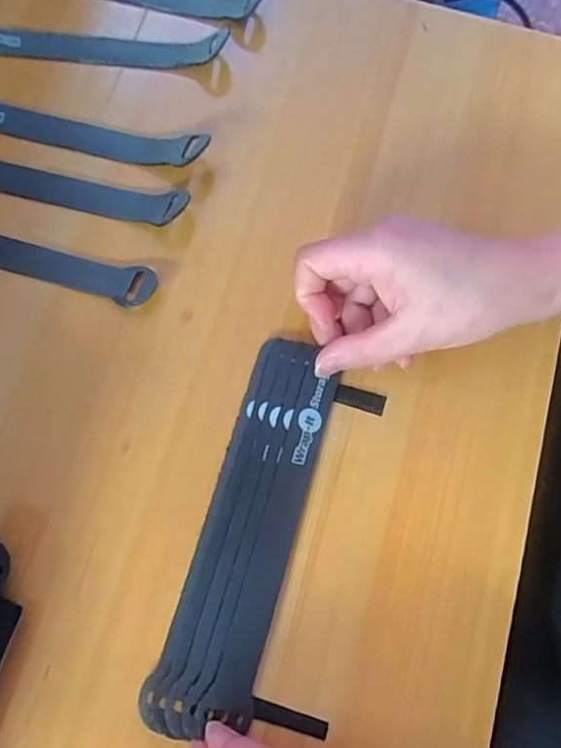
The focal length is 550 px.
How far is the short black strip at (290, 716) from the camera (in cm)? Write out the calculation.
Edge pixels: (253, 707), (327, 731)
Physical span ≈ 3.7 cm
Apparent span = √((327 − 253)² + (731 − 707)²) = 78 px
Distance from the camera = focal length × physical span / apparent span = 550 × 3.7 / 78 = 26.1 cm
